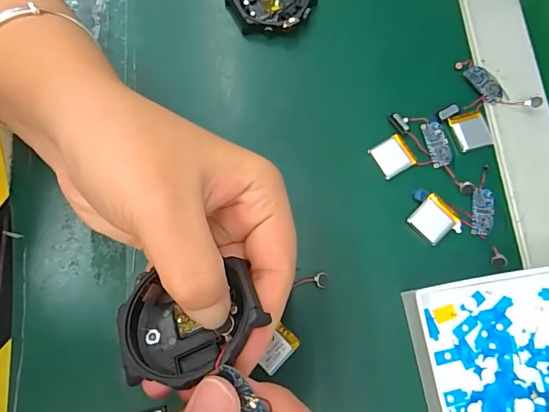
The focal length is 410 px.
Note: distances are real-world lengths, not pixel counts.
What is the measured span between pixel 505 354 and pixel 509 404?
0.079 feet

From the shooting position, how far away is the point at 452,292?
226 millimetres

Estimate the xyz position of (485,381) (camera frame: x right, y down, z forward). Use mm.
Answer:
(111, 92, 214)

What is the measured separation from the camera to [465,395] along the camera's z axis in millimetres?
213

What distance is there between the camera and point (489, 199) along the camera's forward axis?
0.790 feet

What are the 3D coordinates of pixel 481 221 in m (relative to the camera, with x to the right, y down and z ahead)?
(0.121, 0.009, 0.239)

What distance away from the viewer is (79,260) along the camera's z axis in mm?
269

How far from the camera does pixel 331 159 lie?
0.250 m

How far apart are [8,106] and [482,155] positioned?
0.252 metres

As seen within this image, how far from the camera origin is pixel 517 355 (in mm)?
217

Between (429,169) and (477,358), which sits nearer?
(477,358)

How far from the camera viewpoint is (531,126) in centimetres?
25.5

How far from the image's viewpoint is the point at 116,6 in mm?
267

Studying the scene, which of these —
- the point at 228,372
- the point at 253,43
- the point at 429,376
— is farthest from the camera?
the point at 253,43

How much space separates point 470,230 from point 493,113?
7.8 cm

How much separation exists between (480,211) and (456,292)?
0.166ft

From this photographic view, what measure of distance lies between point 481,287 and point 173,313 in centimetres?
16.9

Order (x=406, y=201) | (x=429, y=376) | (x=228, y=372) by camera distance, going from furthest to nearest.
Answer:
1. (x=406, y=201)
2. (x=429, y=376)
3. (x=228, y=372)

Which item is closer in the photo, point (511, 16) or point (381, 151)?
point (381, 151)

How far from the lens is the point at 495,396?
0.695 ft

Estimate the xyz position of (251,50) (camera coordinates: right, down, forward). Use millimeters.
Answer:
(-15, -102, 267)

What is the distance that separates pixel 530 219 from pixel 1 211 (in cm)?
30.3

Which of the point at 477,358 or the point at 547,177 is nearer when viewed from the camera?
the point at 477,358
